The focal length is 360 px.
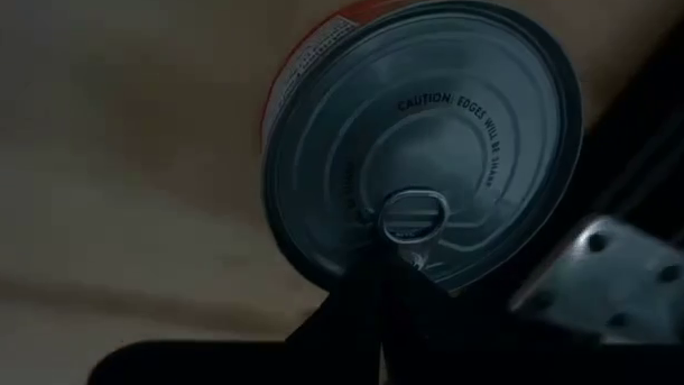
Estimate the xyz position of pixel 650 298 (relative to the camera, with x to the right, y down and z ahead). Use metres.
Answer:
(0.125, 0.043, 0.146)

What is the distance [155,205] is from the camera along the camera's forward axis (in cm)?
11.4

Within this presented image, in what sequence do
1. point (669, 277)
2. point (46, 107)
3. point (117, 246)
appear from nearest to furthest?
point (46, 107), point (117, 246), point (669, 277)

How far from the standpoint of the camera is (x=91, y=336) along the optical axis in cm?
13.7

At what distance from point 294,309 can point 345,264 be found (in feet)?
0.18

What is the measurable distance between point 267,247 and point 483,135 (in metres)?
0.08

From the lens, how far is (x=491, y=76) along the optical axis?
0.10 metres

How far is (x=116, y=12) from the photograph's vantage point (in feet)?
0.29

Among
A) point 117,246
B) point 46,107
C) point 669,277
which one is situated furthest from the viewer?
point 669,277

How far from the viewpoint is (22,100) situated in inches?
3.65

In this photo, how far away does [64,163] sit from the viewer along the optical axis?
10.3cm

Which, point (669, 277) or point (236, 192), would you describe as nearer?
point (236, 192)

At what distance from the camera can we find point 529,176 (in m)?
0.11

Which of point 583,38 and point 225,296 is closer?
point 583,38

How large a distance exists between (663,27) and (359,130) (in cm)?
10.3

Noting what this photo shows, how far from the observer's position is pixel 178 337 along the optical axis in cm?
14.5

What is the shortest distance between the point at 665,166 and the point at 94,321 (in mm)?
212

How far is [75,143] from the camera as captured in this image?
100 mm

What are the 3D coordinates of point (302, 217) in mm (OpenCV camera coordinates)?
(-11, 7, 103)

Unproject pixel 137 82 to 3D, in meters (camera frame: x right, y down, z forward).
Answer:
(-0.054, -0.029, 0.096)

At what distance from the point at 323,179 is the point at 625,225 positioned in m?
0.11

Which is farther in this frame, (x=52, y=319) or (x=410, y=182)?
(x=52, y=319)

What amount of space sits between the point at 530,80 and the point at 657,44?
0.176 ft
